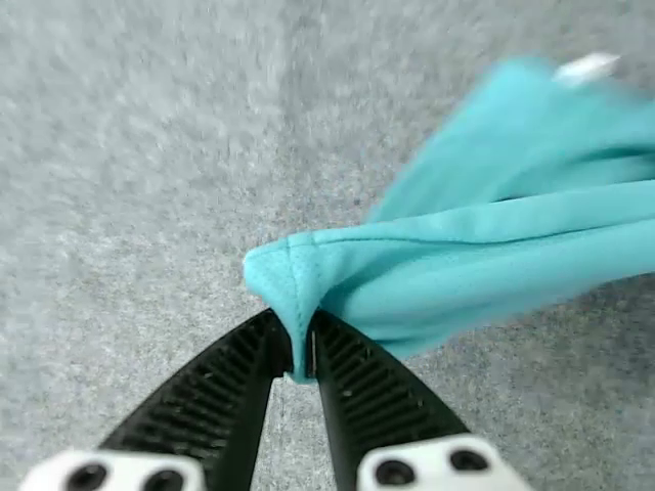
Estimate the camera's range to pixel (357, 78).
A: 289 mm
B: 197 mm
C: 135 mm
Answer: A: 289 mm
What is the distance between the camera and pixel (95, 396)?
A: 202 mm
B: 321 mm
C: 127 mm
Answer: B: 321 mm
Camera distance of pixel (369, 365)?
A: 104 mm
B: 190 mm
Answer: A: 104 mm
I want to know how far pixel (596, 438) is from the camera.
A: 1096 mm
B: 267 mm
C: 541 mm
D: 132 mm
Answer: B: 267 mm
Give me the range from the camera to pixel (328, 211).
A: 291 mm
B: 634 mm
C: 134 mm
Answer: A: 291 mm
